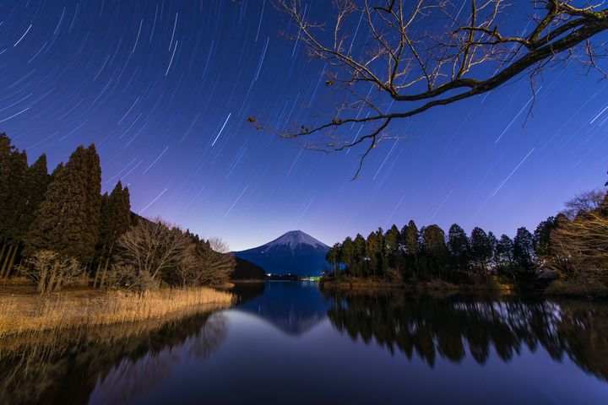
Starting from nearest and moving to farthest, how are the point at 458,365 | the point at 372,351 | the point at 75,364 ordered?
the point at 75,364
the point at 458,365
the point at 372,351

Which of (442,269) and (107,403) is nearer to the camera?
(107,403)

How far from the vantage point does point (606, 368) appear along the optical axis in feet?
30.3

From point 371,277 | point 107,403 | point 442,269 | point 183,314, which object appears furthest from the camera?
point 371,277

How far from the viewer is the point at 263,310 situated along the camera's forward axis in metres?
27.0

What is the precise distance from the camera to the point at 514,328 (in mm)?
15805

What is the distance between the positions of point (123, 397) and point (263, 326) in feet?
40.5

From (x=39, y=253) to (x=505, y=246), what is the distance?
2920 inches

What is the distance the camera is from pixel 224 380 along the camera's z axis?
8.38 meters

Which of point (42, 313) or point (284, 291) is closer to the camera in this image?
point (42, 313)

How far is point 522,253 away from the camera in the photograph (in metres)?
53.9

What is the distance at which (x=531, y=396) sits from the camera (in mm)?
7500

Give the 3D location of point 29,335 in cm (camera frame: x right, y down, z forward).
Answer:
(-1084, 526, 1018)

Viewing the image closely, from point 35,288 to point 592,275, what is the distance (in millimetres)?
38428

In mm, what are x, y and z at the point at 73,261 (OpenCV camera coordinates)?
(-19473, 4948, 21703)

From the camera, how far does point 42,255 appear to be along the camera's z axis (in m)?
20.1

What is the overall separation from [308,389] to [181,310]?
16.2 meters

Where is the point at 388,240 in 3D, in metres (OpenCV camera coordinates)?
(21.43, 9.49, 65.00)

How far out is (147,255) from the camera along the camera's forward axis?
2295cm

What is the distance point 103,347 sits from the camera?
10.2 meters

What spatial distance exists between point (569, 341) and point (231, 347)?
1673 centimetres

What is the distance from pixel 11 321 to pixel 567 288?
49.9 metres

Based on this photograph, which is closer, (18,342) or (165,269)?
(18,342)
